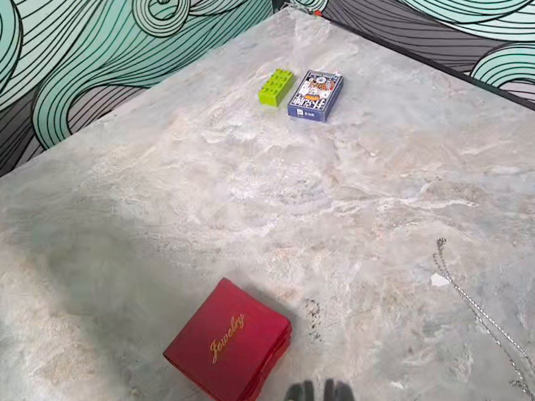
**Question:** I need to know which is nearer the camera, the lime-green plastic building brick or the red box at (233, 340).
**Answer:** the red box

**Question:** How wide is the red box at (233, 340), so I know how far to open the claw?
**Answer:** about 8.8 cm

